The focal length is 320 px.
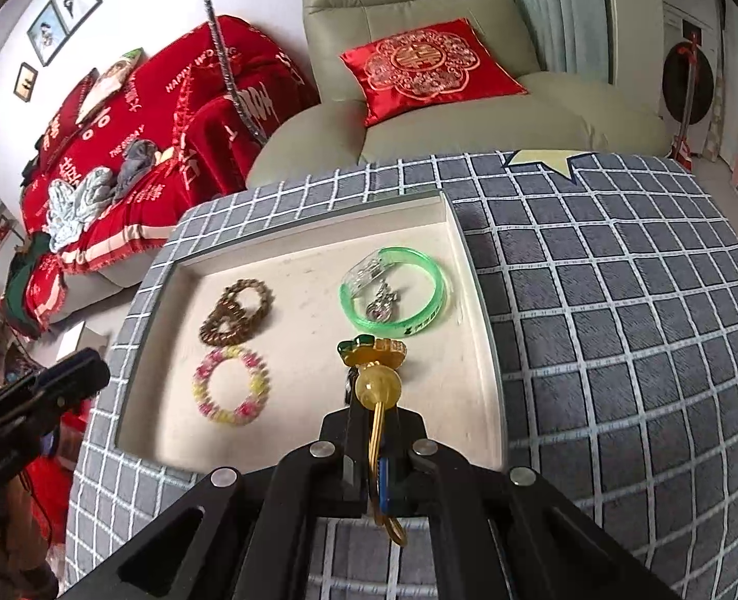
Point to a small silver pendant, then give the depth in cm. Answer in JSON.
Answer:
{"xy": [384, 301], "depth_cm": 22.6}

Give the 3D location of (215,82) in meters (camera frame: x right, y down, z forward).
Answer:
(-0.490, -0.702, 0.752)

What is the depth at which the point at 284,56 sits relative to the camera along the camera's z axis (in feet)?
3.441

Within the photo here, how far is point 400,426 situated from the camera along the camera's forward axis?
0.090 metres

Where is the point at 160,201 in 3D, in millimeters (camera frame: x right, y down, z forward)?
(-693, -333, 855)

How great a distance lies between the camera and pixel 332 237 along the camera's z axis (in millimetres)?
283

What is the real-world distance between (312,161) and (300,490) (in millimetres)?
598

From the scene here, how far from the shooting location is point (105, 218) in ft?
3.165

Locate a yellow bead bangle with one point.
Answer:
[378,385]

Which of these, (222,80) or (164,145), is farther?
(164,145)

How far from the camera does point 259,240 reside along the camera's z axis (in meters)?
0.285

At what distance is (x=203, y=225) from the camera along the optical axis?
396mm

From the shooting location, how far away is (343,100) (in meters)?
0.892

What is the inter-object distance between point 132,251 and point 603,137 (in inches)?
57.41

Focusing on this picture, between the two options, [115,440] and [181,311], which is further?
[181,311]

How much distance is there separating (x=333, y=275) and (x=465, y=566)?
0.239 meters

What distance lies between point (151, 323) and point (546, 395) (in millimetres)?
338

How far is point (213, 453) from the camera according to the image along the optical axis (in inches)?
7.64

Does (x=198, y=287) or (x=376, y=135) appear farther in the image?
(x=376, y=135)
